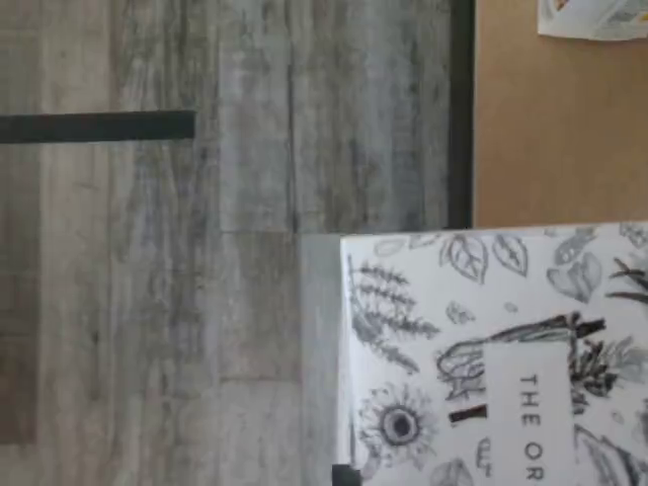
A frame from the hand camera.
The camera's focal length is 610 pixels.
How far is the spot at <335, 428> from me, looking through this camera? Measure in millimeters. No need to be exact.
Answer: About 398 millimetres.
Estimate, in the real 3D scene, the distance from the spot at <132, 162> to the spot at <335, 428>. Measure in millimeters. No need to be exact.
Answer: About 219 millimetres.
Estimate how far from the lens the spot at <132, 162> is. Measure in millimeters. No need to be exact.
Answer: About 403 millimetres.
